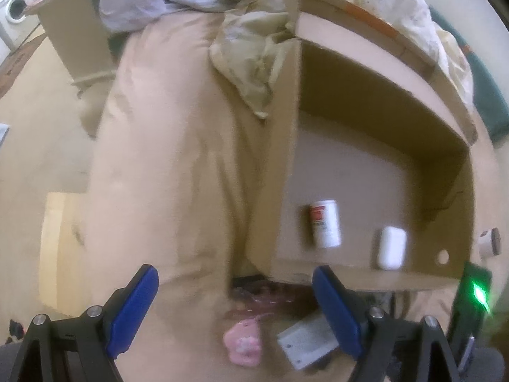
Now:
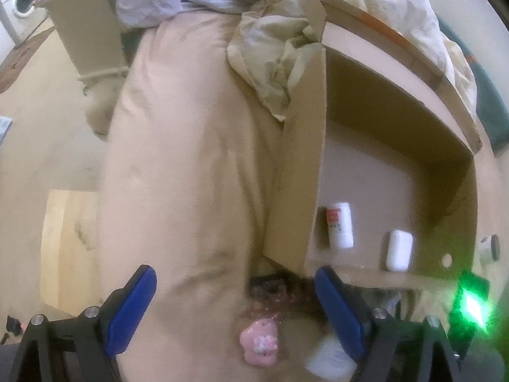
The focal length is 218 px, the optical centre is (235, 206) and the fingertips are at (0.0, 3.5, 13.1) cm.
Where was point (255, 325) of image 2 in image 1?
[237, 326]
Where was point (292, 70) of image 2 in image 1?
[272, 66]
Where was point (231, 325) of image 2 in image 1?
[215, 326]
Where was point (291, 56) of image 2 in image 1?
[271, 52]
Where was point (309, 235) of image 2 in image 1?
[278, 234]
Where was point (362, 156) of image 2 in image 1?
[349, 150]
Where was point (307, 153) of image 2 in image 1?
[276, 149]
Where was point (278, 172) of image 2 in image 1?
[259, 170]
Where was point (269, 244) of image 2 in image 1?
[249, 243]
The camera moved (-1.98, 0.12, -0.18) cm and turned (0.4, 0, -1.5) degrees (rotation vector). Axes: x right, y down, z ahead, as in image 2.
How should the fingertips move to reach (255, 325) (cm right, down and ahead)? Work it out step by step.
Same point in image 1: (237, 326)
Lens distortion: too large to triangulate
Depth ≈ 19.1 cm
Right of the camera ≈ 1.9 cm
Down from the camera ≈ 11.7 cm
Offset = (right, down, depth) − fingertips = (1.9, 11.7, 19.1) − (0.0, 3.5, 13.1) = (1.9, 8.2, 6.0) cm
Would the fingertips close on that exact spot? no
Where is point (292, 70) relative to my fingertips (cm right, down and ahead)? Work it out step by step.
Same point in image 1: (272, 66)
Lens distortion: too large to triangulate
Depth ≈ 21.4 cm
Right of the camera ≈ 6.7 cm
Down from the camera ≈ -15.9 cm
Offset = (right, down, depth) − fingertips = (6.7, -15.9, 21.4) − (0.0, 3.5, 13.1) = (6.7, -19.4, 8.3) cm
Would the fingertips close on that exact spot? no
